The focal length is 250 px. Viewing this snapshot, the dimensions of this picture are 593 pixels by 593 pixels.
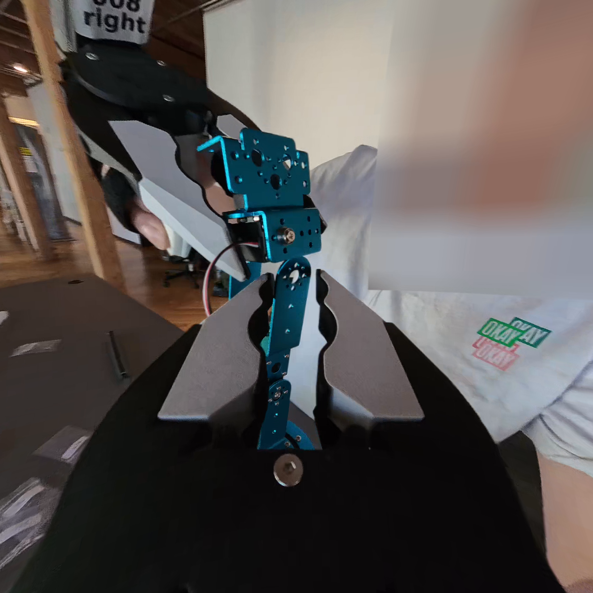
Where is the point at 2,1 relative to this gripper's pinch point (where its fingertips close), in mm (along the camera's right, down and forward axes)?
(-3458, -3458, 2775)

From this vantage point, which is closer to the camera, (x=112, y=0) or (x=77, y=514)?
(x=77, y=514)

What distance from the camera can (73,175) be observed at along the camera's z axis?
7.066 ft

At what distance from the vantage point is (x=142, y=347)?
0.52 meters

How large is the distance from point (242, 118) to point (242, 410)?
0.623 ft

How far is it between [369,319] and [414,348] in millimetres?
19

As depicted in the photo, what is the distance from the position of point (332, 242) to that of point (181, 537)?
349mm

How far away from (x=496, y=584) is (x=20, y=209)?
5408 mm

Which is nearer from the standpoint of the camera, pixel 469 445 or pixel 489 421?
pixel 469 445

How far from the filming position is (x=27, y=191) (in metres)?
3.44

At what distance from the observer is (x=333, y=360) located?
0.08 metres

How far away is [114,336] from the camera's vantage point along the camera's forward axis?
0.52 meters

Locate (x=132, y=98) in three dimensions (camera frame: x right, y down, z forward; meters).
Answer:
(-0.089, -0.107, 0.134)

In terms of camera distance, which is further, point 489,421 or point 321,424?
point 321,424

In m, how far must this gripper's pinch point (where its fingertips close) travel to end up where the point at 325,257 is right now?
0.22

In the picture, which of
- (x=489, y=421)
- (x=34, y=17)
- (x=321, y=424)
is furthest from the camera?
(x=34, y=17)

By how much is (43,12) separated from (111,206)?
299.8cm

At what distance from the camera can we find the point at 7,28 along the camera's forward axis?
12.054 ft

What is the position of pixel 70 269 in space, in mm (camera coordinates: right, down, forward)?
(-3263, -386, 3598)

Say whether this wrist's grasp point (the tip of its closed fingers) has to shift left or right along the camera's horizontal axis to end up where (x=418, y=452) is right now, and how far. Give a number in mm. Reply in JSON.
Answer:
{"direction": "right", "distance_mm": 28}

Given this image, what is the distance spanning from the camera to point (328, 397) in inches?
2.80

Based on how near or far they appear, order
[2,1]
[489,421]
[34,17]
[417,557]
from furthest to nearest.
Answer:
[2,1] > [34,17] > [489,421] > [417,557]

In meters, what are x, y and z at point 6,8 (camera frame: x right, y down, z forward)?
(-3.542, -3.523, 3.043)

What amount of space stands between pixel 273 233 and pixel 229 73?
3445 mm

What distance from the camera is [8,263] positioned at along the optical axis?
3.63 metres

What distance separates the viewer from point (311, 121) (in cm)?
220.6

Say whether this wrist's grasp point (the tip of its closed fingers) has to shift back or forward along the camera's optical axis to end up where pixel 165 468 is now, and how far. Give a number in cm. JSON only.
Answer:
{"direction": "back", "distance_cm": 10.2}
